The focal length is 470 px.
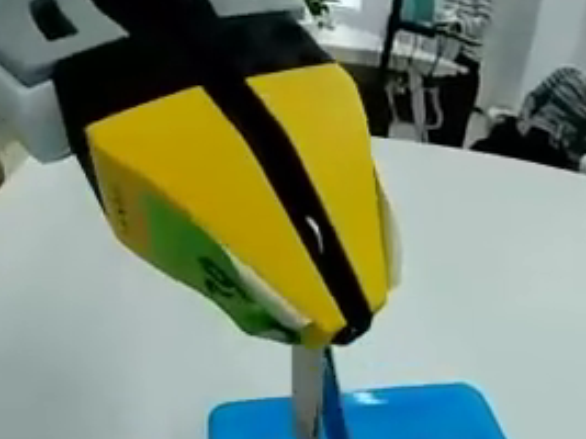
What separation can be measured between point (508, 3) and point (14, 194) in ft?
15.49

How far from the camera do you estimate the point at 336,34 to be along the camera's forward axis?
2.68m

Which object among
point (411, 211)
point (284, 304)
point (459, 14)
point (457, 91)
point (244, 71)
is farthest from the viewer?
point (457, 91)

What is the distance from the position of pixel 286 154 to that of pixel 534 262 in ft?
1.37

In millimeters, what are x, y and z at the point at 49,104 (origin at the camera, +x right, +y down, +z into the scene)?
(-45, -24, 77)

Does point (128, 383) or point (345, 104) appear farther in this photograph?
point (128, 383)

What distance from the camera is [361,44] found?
2213mm

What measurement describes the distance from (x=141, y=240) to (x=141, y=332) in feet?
0.72

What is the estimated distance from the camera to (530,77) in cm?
393.6

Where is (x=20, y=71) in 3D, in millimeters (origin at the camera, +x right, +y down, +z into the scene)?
(-52, -32, 76)

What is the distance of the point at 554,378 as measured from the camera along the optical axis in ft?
0.90

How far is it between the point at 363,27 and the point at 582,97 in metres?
2.71

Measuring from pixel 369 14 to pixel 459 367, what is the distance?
4.33 meters

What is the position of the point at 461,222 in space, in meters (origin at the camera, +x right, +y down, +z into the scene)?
(0.177, -0.002, 0.469)

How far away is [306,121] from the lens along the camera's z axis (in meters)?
0.08

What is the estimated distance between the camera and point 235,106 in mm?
86

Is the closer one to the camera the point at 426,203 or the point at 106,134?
the point at 106,134

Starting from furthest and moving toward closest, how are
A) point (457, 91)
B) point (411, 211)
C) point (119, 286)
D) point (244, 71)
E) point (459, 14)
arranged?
1. point (457, 91)
2. point (459, 14)
3. point (411, 211)
4. point (119, 286)
5. point (244, 71)

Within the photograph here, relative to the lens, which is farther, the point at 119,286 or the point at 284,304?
the point at 119,286

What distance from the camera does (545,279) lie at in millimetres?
391

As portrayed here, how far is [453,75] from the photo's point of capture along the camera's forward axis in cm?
215.2

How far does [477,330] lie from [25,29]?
32.3 centimetres

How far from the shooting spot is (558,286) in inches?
15.18
